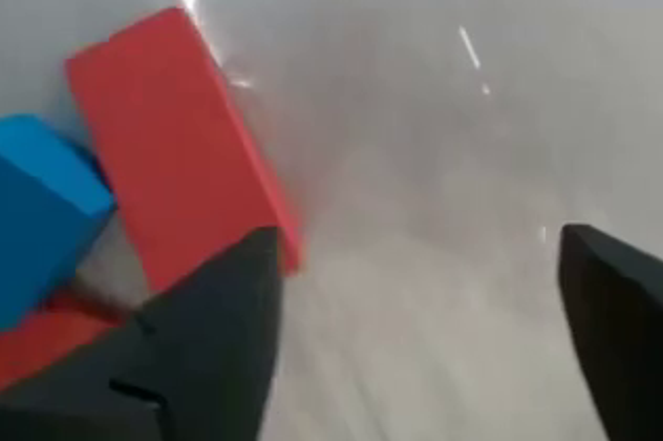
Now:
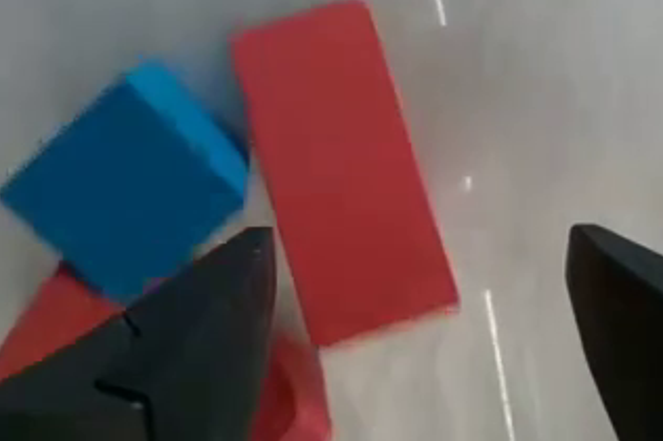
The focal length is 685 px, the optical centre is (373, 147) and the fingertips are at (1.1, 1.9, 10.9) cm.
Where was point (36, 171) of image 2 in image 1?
out of view
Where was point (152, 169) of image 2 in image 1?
[1, 202]
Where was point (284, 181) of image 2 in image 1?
[129, 186]
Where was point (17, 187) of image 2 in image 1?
out of view
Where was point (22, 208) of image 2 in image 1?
out of view
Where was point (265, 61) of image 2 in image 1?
[96, 79]
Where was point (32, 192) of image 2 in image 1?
out of view
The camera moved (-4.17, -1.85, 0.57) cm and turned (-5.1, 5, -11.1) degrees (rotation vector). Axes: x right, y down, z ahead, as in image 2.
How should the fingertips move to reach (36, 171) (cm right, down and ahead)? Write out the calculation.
Same point in image 1: out of view, so can't triangulate
Estimated depth: about 11.0 cm
Right of the camera = (x - centre x) * depth / focal length = (36 - 373) * 11.0 / 685 = -5.4 cm
Down from the camera = (y - centre y) * depth / focal length = (171 - 147) * 11.0 / 685 = 0.4 cm
From the fingertips = (right, down, depth) - fingertips = (-5.4, 0.4, 11.0) - (1.1, 1.9, 10.9) = (-6.5, -1.5, 0.1) cm
Would the fingertips close on that exact spot? no
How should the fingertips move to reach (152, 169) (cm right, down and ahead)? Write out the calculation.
Same point in image 1: (1, 202)
Lens distortion: small
Without the rotation = (1, 202) rotated by (5.1, -5, 11.1) degrees = (-79, 60)
Shift in x = -79 - 152 = -231 px
Pixels from centre = -79 - 373 = -452 px
Depth = (focal length * move right - pixels from centre * move ahead) / shift = (685 * (-4.17) - (-452) * 0.57) / (-231) = (-2856.45 - (-257.64)) / (-231) = -2598.81 / (-231) = 11.3 cm
Right of the camera = (x - centre x) * depth / focal length = (152 - 373) * 11.3 / 685 = -3.6 cm
Down from the camera = (y - centre y) * depth / focal length = (169 - 147) * 11.3 / 685 = 0.4 cm
From the fingertips = (right, down, depth) - fingertips = (-3.6, 0.4, 11.3) - (1.1, 1.9, 10.9) = (-4.7, -1.5, 0.4) cm
Would the fingertips close on that exact spot? maybe
